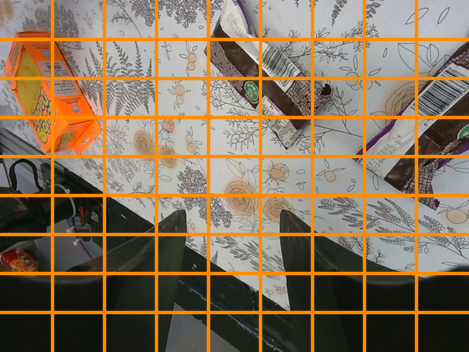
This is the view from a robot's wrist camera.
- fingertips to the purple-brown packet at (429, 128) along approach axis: 2.0 inches
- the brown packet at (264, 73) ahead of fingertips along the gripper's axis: 4.8 inches
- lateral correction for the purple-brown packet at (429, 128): 4.6 inches right
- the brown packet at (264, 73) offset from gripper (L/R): 0.9 inches right
